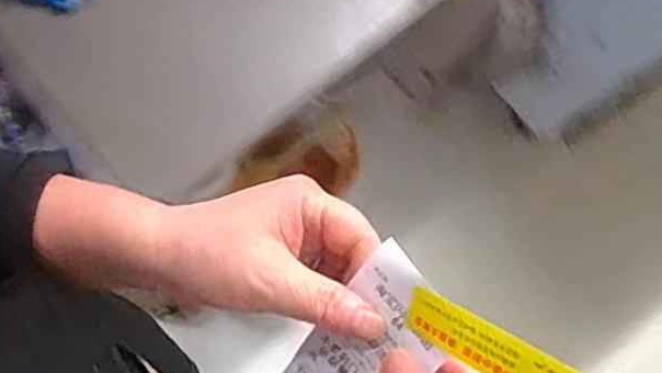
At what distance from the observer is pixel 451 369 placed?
1.028 ft

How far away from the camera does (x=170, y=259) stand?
0.318 m

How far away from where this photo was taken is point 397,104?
1.460 m

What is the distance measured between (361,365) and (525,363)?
0.271 feet

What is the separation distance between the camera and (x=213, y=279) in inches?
12.22

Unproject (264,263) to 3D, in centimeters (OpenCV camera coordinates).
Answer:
(-3.0, 3.5, 31.4)

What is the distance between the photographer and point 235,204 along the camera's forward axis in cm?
33.3

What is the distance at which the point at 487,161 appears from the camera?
1.526 meters

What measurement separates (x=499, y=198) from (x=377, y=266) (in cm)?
124.9

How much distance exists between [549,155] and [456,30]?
35.2 centimetres

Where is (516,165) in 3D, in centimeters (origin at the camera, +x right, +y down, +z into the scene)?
(36.3, -4.2, 150.8)

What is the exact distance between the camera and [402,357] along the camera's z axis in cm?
29.8

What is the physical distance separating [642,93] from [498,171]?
1.374ft

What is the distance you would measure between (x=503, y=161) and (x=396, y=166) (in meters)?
0.217

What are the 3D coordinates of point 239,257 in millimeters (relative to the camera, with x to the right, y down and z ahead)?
(-42, 32, 315)

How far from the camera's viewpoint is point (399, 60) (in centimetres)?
131.9

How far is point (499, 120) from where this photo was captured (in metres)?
1.498

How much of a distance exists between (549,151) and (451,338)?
4.076ft
